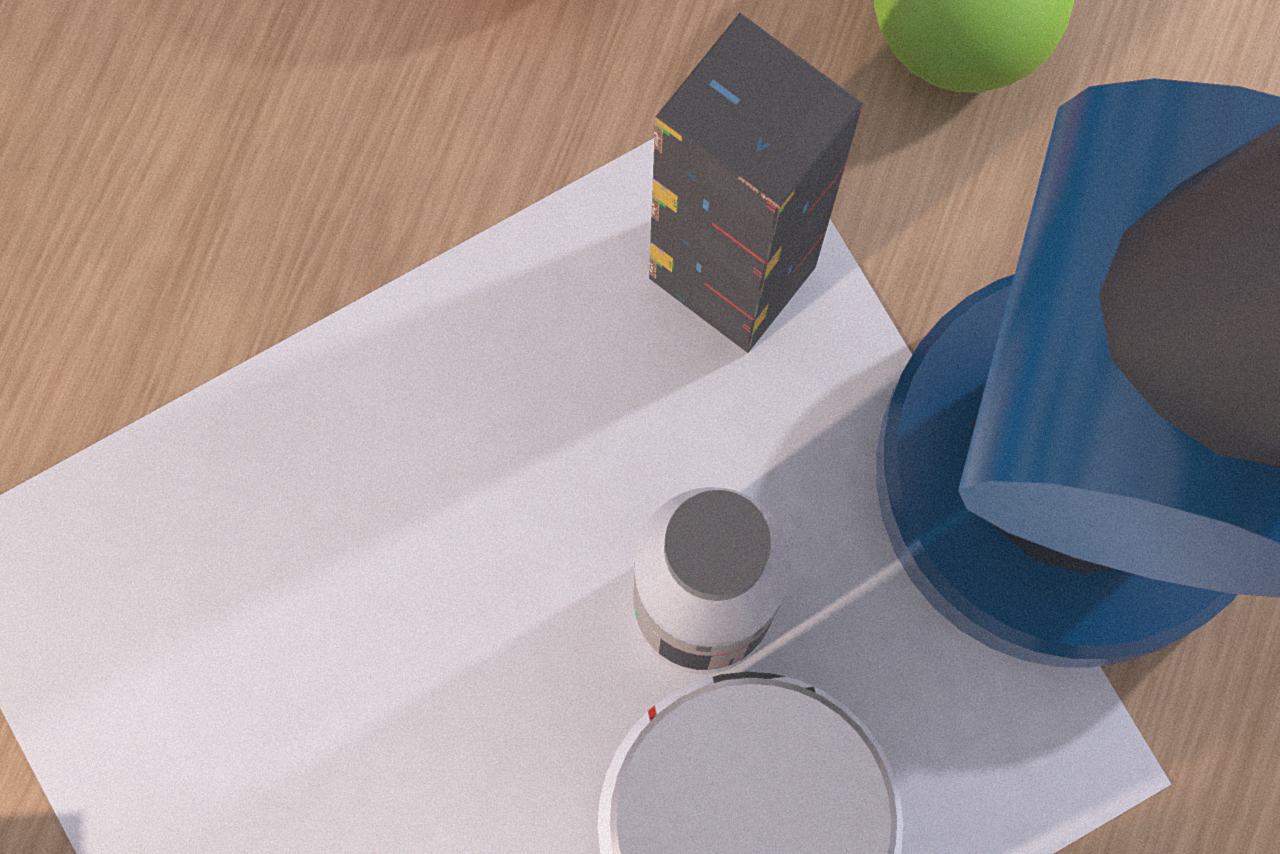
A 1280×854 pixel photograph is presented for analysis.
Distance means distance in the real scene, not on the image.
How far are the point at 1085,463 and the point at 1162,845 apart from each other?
0.864 ft

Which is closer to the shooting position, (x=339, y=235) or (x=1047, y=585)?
(x=1047, y=585)

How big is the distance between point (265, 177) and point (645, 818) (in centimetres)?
28.7

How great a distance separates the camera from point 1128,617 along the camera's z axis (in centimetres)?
84.3

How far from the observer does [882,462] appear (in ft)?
2.827

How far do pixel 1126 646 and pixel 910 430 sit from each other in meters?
0.098

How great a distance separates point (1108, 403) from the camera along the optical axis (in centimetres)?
64.6

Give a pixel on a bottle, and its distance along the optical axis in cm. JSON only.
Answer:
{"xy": [709, 579], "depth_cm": 73.5}

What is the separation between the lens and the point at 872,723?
87.1cm

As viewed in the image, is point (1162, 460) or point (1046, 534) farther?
point (1046, 534)

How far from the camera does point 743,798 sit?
745 mm

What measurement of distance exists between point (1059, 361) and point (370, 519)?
302mm

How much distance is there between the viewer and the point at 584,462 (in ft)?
2.909

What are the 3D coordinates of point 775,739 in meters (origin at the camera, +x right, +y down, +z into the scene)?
(0.039, 0.089, 0.748)

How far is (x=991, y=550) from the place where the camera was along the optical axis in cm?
84.7

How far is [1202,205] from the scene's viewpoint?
60.1 cm

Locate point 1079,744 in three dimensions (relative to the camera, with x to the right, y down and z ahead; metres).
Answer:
(0.146, 0.106, 0.870)
